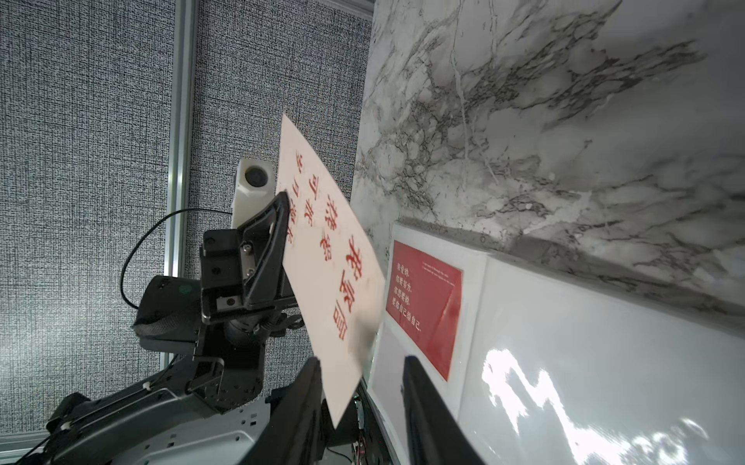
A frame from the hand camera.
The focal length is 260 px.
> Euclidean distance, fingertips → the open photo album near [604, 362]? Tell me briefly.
12.8 centimeters.
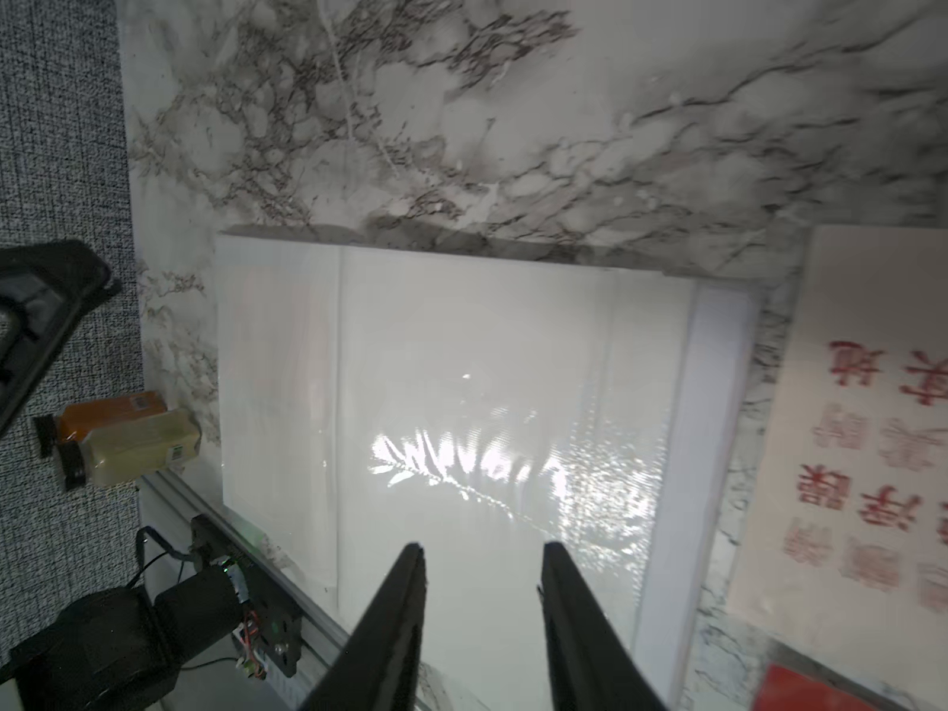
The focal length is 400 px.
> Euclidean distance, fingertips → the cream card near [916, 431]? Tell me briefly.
14.7 centimeters.
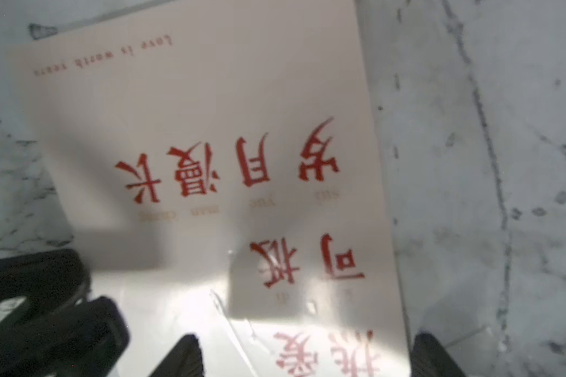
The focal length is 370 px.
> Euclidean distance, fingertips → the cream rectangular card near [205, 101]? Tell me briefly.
6.9 centimeters.
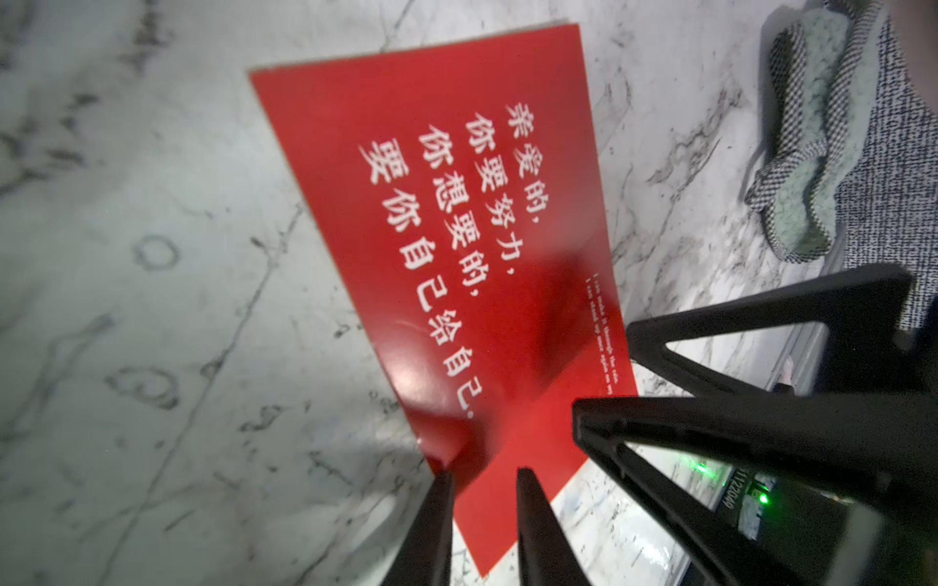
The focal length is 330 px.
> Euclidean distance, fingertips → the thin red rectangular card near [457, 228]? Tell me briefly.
6.8 centimeters.
